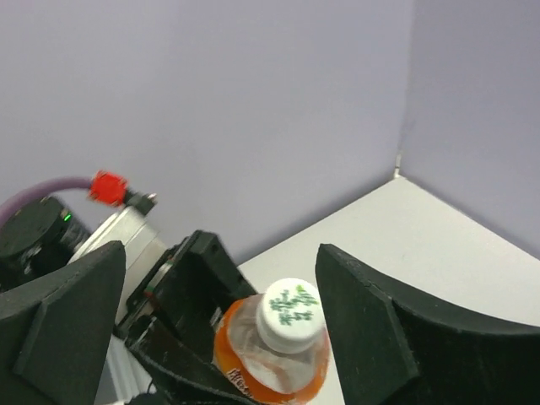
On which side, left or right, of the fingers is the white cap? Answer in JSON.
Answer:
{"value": "right"}
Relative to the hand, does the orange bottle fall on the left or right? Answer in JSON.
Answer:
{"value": "right"}
